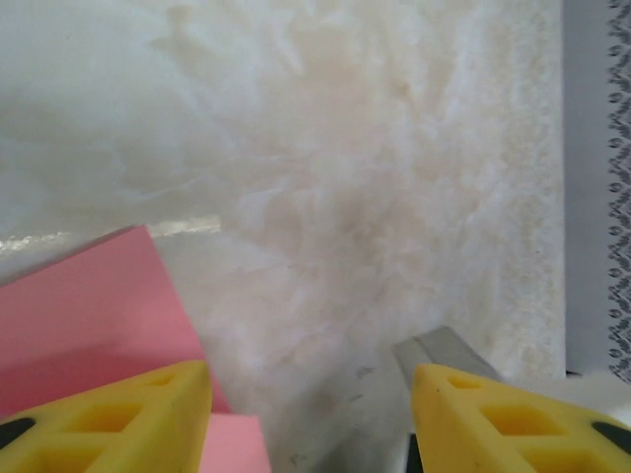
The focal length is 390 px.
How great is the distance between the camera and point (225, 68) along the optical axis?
0.133 meters

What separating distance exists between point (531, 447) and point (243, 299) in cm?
10.2

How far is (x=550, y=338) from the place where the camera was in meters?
0.460

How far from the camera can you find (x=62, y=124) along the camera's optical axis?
0.325 ft

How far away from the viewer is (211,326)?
13.2 cm

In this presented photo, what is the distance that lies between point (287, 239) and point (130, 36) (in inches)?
3.36

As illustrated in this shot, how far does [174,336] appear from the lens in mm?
122

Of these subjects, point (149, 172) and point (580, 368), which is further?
point (580, 368)

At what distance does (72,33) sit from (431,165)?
196 mm

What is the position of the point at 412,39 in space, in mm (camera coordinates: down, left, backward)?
(-114, -59, -220)

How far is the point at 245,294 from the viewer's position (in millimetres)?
141

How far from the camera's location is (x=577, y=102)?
49.3 centimetres

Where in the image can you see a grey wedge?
[444, 347]

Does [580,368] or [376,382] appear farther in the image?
[580,368]

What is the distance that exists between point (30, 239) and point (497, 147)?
1.076 ft

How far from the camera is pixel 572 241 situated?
532mm

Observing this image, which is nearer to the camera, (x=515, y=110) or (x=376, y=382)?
(x=376, y=382)

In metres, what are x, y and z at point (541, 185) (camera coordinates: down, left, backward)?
(-0.059, -0.252, -0.417)
